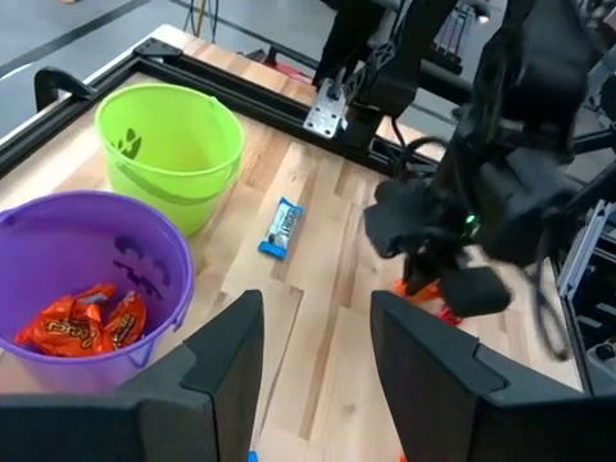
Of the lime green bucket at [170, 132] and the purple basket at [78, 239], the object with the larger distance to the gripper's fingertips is the lime green bucket.
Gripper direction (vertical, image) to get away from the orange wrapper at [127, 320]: up.
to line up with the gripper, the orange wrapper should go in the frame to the right.
